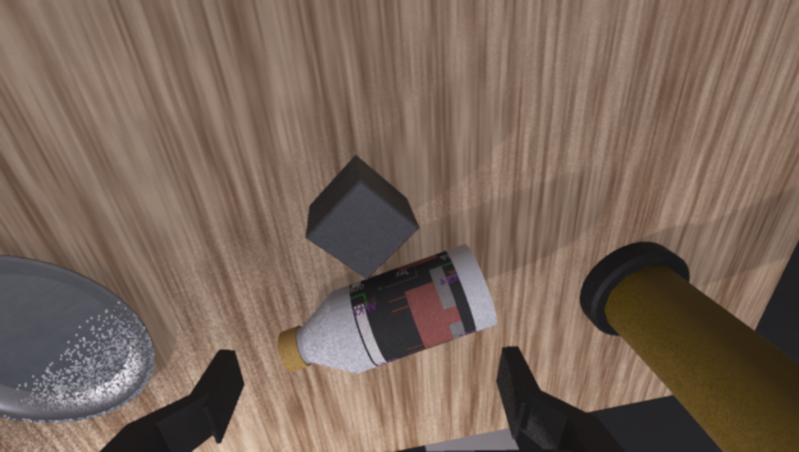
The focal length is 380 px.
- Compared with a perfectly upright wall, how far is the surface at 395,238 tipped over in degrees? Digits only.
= 90
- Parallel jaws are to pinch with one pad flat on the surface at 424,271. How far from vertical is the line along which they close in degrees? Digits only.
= 82
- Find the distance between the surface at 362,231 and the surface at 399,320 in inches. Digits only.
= 3
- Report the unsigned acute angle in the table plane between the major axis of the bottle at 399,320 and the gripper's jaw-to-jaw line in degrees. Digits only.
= 18
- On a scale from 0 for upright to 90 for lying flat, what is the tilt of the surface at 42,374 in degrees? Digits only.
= 90
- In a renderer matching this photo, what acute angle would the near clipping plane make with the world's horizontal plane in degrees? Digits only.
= 29
